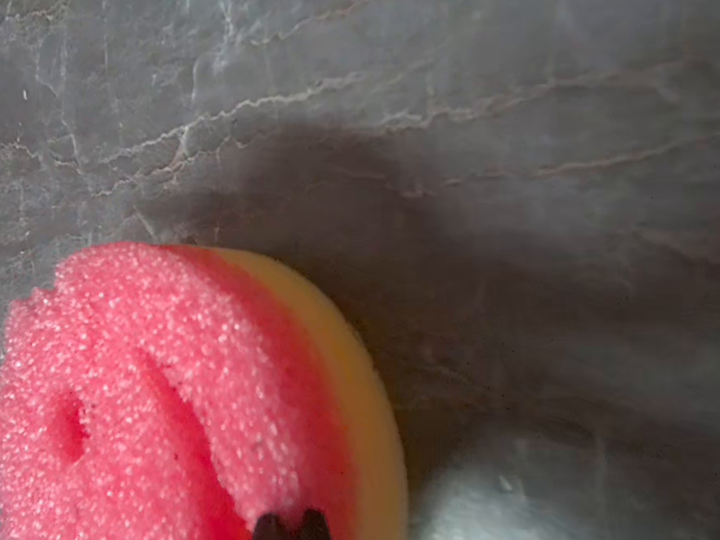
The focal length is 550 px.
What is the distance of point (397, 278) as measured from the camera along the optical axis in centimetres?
13.9

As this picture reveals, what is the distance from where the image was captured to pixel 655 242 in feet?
0.386

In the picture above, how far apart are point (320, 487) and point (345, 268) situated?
60mm

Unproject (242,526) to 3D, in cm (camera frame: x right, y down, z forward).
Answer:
(-2.2, 4.4, 10.2)

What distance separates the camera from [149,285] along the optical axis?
0.110 m

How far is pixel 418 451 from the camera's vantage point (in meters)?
0.138

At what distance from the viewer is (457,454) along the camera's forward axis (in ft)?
0.440

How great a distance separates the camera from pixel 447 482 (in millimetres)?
135

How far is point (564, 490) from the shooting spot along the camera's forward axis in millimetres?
125

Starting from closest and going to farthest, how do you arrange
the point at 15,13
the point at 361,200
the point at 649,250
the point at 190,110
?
the point at 649,250 < the point at 361,200 < the point at 190,110 < the point at 15,13

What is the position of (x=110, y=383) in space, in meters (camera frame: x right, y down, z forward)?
(-0.054, 0.023, 0.113)

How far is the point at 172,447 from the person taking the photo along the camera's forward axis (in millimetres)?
104

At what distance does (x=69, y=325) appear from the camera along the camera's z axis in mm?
121

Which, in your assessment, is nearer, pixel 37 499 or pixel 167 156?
pixel 37 499

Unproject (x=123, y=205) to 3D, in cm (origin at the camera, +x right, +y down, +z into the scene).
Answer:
(-8.1, -2.1, 17.8)

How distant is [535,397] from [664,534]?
0.031 m

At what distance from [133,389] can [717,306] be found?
0.113 meters

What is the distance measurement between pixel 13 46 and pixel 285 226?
151mm

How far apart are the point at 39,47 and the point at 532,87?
18.3 centimetres

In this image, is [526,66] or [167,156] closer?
[526,66]

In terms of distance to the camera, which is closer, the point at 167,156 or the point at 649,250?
the point at 649,250

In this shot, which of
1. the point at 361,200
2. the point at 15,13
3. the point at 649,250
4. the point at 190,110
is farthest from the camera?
the point at 15,13
